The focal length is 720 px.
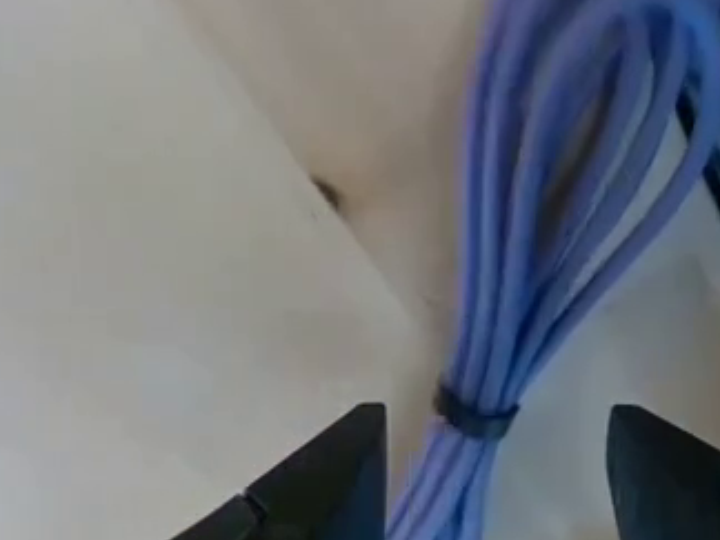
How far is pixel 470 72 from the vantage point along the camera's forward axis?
109 mm

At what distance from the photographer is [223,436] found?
12.5 cm

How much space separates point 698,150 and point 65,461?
0.378ft

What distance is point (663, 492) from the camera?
7.9 cm

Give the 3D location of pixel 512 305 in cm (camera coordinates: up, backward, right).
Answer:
(-0.6, -11.6, 2.5)

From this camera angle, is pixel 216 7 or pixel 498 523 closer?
pixel 216 7

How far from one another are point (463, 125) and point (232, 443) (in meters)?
0.066

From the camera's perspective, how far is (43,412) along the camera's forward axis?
0.119 metres

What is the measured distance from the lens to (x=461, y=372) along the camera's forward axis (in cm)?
12.3

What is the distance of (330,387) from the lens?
12.4cm

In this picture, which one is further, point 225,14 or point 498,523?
point 498,523

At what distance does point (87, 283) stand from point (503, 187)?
0.212ft

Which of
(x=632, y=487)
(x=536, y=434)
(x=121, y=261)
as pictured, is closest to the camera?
(x=632, y=487)

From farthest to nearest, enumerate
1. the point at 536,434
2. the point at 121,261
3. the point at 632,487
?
the point at 536,434 > the point at 121,261 > the point at 632,487

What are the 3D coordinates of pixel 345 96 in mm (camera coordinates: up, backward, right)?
(25, -108, -2)

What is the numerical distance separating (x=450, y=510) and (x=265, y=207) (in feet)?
0.208

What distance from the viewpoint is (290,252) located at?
115mm

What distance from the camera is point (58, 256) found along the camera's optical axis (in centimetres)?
11.1

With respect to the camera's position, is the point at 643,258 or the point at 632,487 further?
the point at 643,258

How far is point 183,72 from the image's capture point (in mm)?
104

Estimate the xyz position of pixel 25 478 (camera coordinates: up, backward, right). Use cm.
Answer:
(-3.5, -12.2, -5.5)
